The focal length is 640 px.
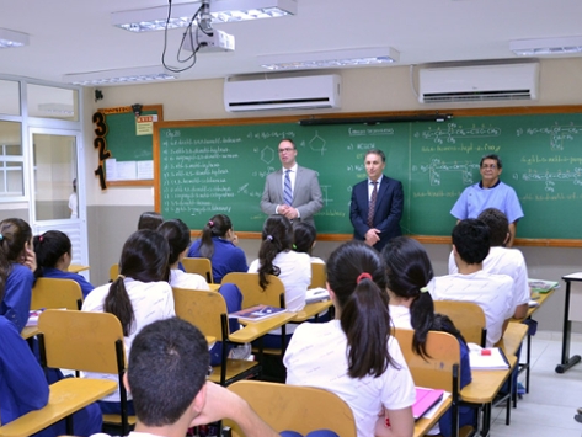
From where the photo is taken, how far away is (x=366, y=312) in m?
1.90

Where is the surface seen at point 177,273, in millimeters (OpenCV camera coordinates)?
(-660, 323, 3697)

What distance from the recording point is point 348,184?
22.0 ft

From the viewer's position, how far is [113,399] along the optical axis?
2800 millimetres

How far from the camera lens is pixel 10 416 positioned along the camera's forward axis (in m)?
2.12

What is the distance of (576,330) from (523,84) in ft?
7.57

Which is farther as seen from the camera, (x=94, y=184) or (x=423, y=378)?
(x=94, y=184)

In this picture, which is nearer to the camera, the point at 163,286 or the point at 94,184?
the point at 163,286

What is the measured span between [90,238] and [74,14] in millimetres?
4268

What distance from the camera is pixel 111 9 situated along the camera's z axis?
13.6 ft

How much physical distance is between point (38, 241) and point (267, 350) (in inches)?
59.8

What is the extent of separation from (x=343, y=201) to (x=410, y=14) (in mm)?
2710

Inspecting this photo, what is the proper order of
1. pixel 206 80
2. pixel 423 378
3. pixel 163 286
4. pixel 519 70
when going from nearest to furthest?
1. pixel 423 378
2. pixel 163 286
3. pixel 519 70
4. pixel 206 80

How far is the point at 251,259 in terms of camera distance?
23.8 ft

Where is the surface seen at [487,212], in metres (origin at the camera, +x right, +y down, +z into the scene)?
(1.30, -0.04, 4.22)

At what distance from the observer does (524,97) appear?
5.87m

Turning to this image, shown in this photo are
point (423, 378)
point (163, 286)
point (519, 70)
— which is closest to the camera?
point (423, 378)

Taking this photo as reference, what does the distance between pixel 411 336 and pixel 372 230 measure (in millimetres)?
3742

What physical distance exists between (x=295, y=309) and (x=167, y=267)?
88 cm

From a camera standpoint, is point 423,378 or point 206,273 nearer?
point 423,378

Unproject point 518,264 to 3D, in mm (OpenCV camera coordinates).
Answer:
(1324, 265, 3724)

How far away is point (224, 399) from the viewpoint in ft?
5.01

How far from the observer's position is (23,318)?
10.6ft
